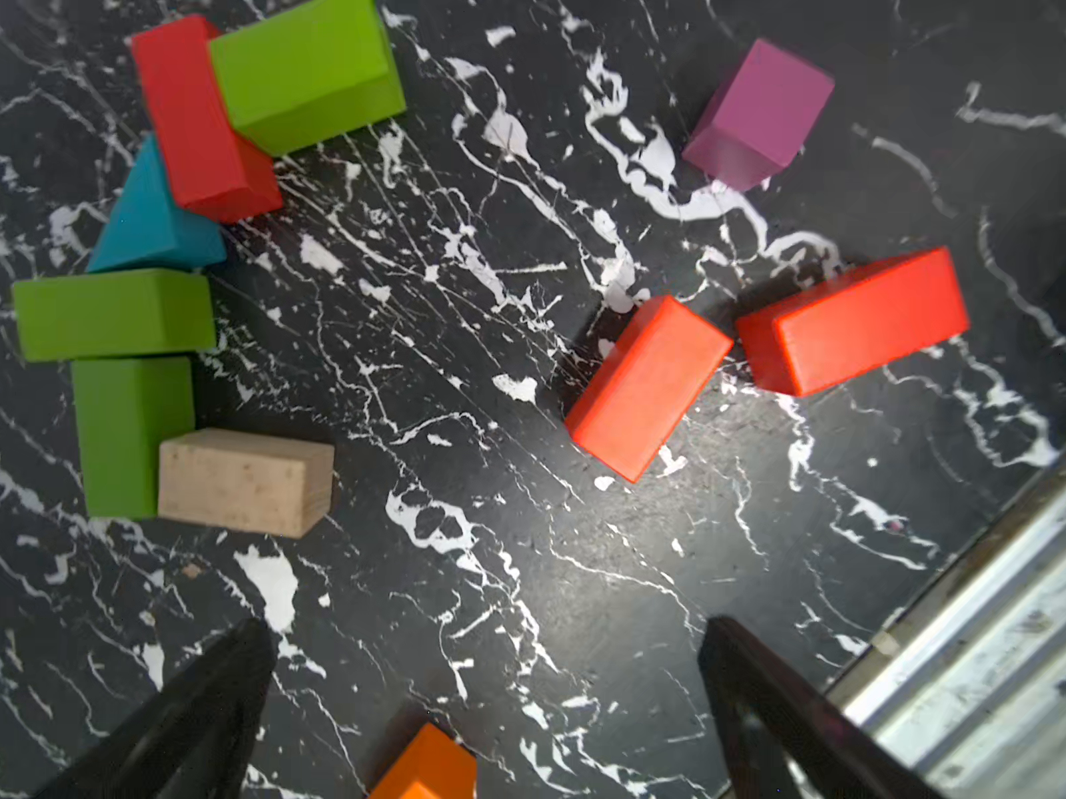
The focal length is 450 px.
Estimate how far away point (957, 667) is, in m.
0.190
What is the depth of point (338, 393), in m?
0.198
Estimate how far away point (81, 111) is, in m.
0.192
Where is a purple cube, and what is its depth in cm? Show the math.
Position in the image: (757, 113)
Endpoints: (715, 94), (802, 146)
Span in the image = √((802 − 715)² + (146 − 94)²) = 101 px
Physical span ≈ 3.2 cm
Depth = focal length × physical span / span in the image = 450 × 3.2 / 101 = 14.3 cm
